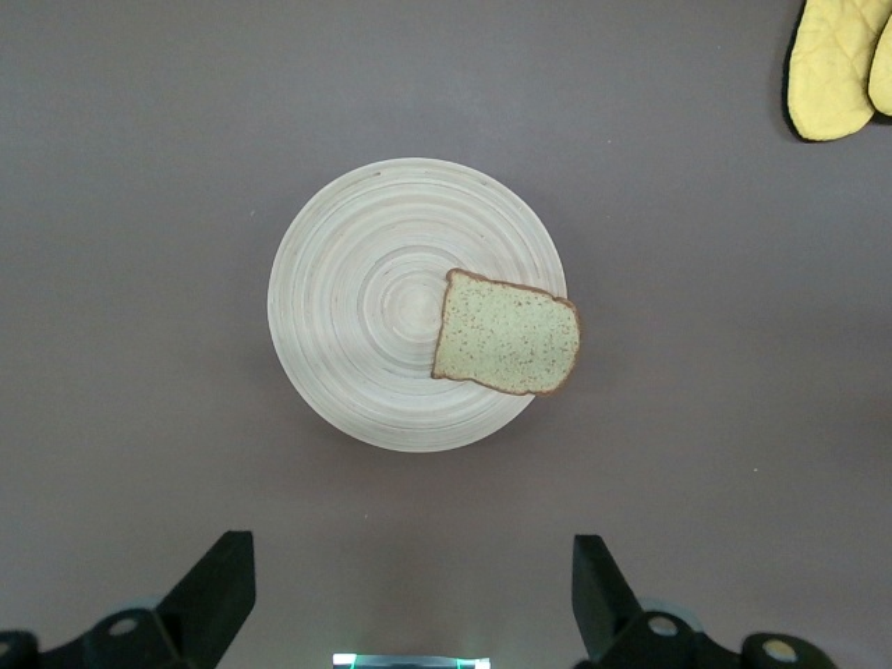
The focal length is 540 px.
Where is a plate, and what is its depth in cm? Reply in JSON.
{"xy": [367, 254], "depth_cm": 55.3}
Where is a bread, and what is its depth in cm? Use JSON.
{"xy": [509, 335], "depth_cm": 54.2}
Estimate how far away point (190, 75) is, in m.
0.52
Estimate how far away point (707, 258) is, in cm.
57.4
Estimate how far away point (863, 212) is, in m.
0.57
